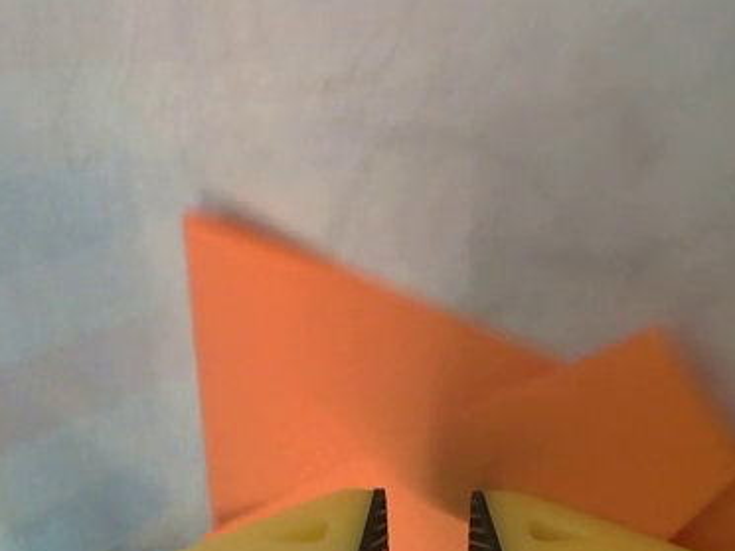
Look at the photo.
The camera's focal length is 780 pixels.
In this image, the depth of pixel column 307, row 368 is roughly 4 inches.
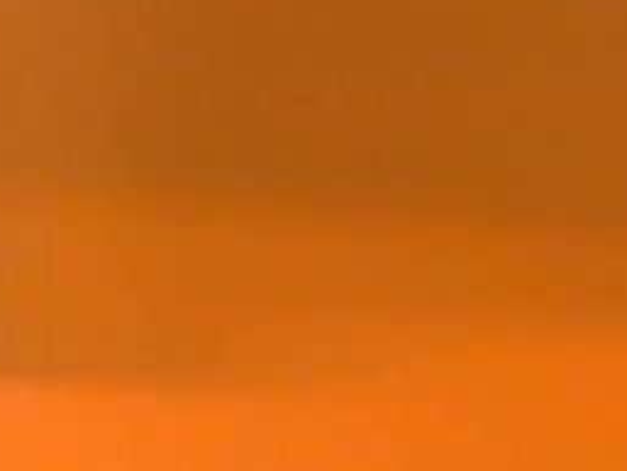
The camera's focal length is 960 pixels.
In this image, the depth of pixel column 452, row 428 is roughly 5 inches.
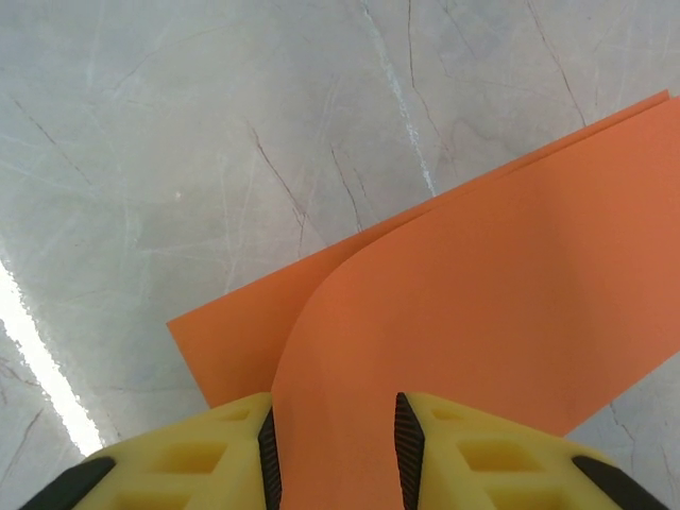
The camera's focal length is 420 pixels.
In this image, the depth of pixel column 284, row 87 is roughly 4 inches.
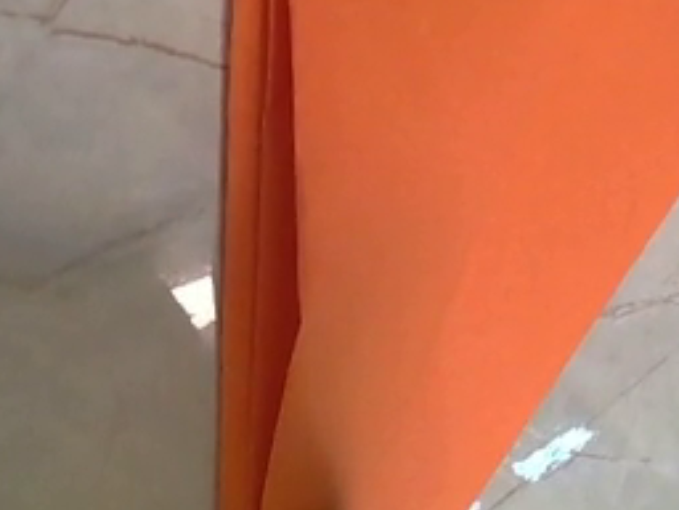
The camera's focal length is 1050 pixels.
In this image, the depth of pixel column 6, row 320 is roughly 3 inches.
